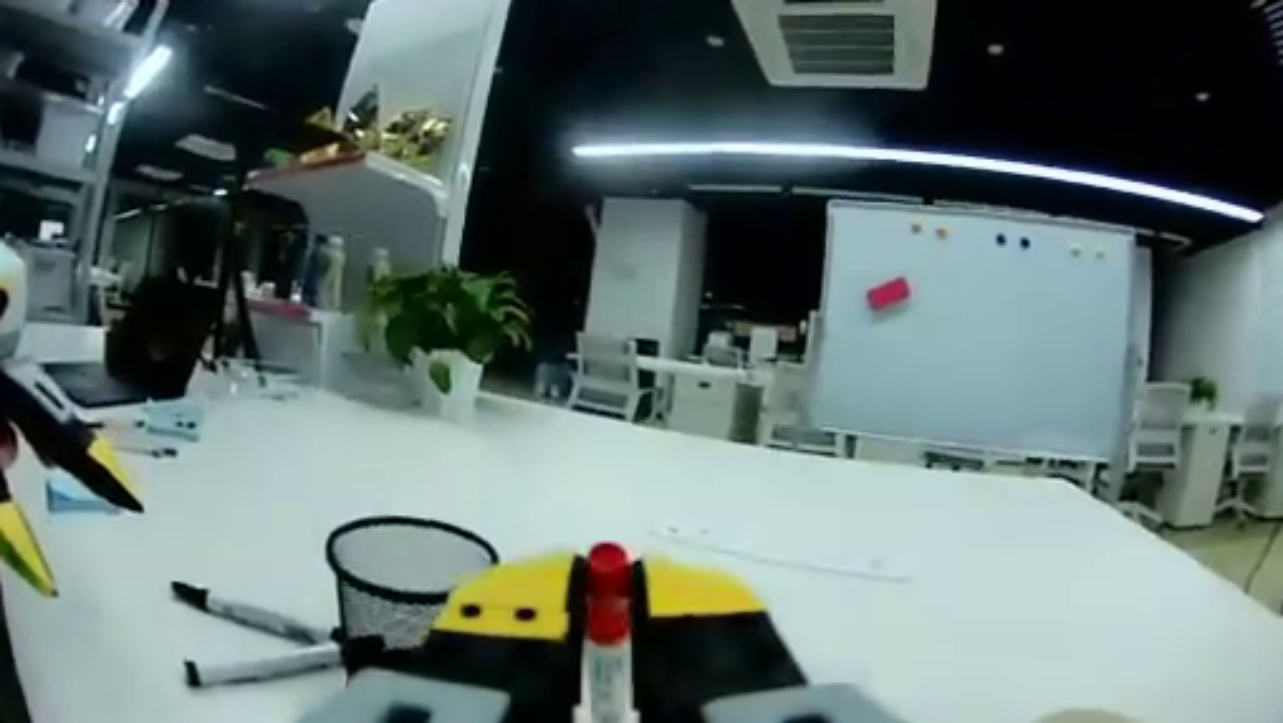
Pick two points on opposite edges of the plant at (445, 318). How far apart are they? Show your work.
Physical span ≈ 16.5 cm
Endpoints: (445, 266), (445, 350)
Span in the image = 350 - 266 = 84 px
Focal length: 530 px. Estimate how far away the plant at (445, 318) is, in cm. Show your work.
Depth = focal length · physical span / span in the image = 530 · 16.5 / 84 = 104.1 cm
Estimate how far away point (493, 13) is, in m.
1.40
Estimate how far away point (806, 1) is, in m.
2.01
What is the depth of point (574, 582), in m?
0.09
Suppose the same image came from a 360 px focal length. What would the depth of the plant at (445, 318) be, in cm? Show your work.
Depth = focal length · physical span / span in the image = 360 · 16.5 / 84 = 70.7 cm
